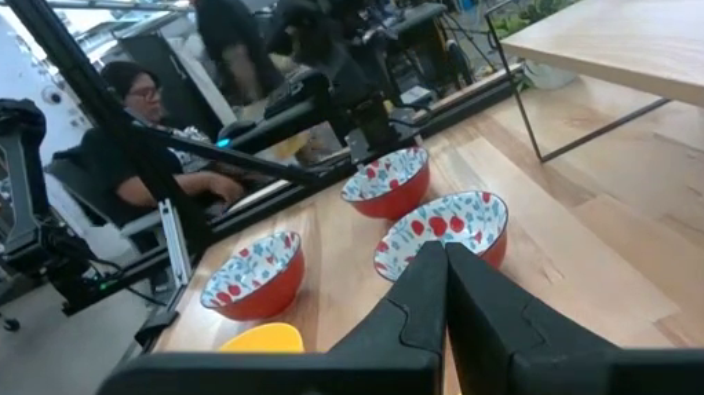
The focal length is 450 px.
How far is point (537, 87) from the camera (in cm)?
71.4
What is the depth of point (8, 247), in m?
0.72
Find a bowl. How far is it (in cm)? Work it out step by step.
Location: (252, 302)
Opposite edges: (224, 316), (299, 241)
Apparent size = √((299 - 224)² + (316 - 241)²) = 106 px
Actual size ≈ 10.8 cm
Distance = focal length · actual size / apparent size = 450 · 10.8 / 106 = 45.8 cm
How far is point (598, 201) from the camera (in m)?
0.41
